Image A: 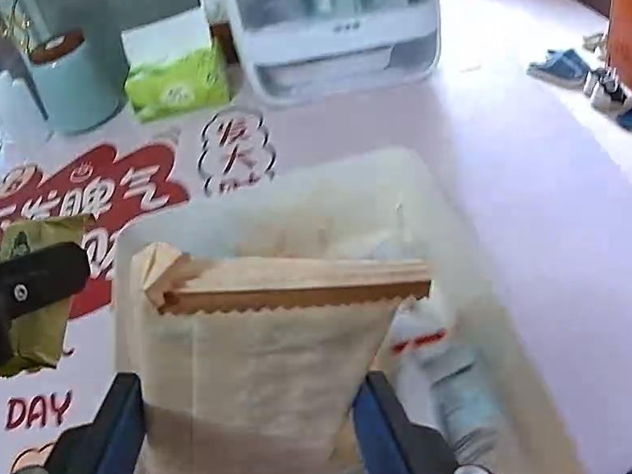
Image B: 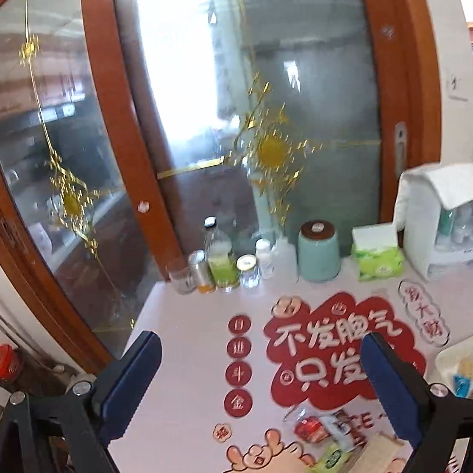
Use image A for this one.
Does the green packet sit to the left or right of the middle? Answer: left
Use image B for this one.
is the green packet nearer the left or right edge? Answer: right
